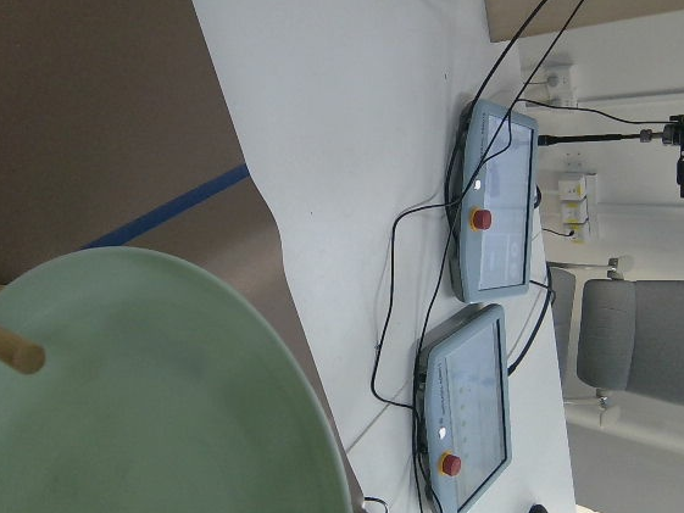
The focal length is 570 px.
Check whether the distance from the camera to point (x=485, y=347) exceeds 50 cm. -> yes
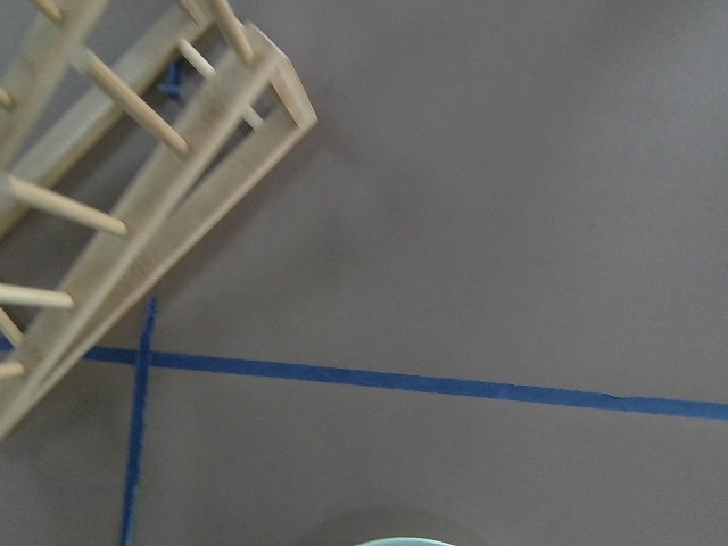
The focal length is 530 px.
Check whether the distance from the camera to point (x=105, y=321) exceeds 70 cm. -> no
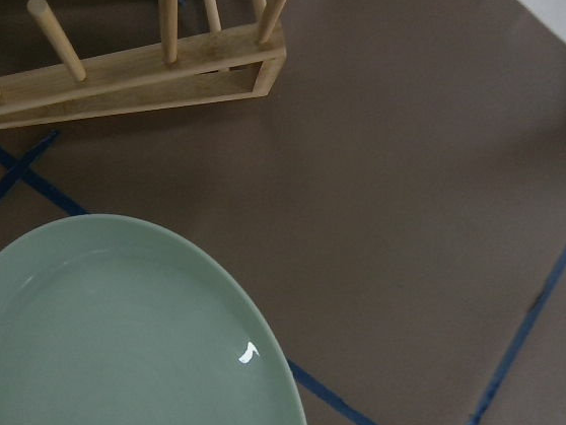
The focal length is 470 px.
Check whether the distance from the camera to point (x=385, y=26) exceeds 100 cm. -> no
